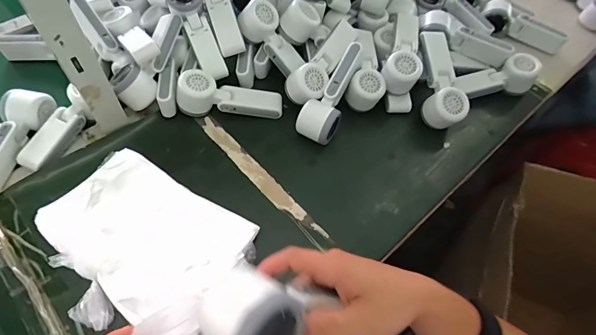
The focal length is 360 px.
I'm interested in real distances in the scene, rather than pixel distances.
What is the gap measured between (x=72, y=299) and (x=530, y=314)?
132.8 cm

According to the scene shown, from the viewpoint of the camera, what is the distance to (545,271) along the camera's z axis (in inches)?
42.78

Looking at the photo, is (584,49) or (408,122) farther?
(584,49)

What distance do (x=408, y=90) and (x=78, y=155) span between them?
530mm

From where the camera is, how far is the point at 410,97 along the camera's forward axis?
63.3 cm

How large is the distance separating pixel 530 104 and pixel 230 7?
1.860 feet

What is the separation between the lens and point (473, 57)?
0.68 meters

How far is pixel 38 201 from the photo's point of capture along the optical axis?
19.22 inches

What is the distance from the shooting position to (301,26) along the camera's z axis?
1.976 ft

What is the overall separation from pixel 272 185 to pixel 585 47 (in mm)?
665

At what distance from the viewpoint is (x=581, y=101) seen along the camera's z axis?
2.994 feet

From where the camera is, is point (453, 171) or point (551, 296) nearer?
point (453, 171)

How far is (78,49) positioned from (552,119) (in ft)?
3.65

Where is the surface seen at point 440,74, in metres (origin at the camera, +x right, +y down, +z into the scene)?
(0.237, -0.154, 0.613)

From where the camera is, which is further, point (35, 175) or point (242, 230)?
point (35, 175)

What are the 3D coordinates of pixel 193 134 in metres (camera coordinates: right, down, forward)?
(-0.166, -0.052, 0.575)

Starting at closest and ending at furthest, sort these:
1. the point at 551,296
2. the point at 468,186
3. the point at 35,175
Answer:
1. the point at 35,175
2. the point at 551,296
3. the point at 468,186

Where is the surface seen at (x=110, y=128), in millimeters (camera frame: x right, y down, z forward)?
(-287, -59, 550)

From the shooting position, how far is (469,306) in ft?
1.10

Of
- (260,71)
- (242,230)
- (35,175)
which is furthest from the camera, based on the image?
(260,71)

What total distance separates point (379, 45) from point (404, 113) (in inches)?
5.18

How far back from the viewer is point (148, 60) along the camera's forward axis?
54.2cm

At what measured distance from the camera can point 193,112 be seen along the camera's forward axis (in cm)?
58.1
